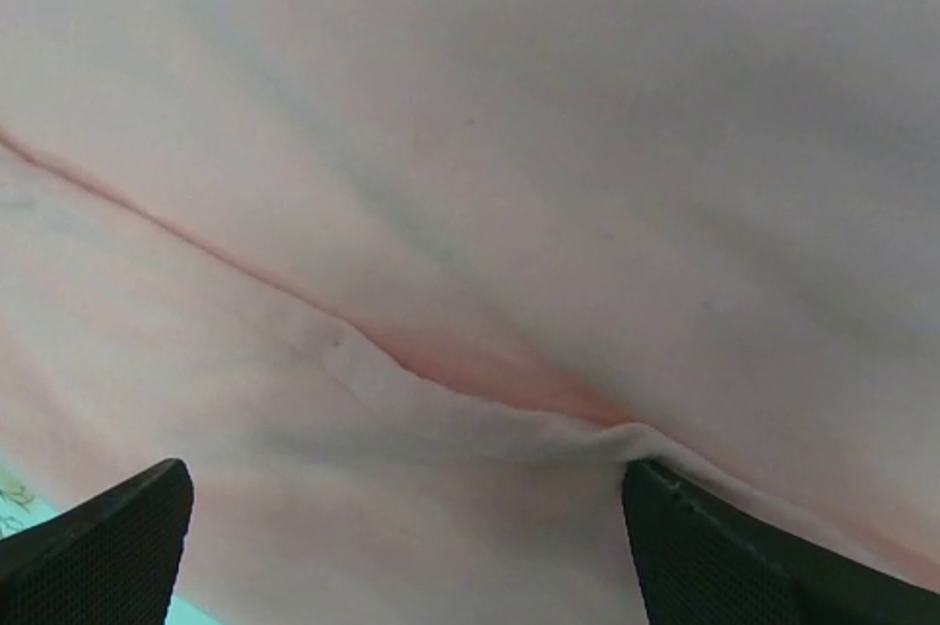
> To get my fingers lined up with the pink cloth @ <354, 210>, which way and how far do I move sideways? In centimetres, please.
Left 1.1 centimetres
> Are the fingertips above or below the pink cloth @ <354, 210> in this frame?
Below
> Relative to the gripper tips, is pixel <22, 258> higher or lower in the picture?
Higher
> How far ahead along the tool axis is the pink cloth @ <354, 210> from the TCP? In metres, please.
0.047 metres
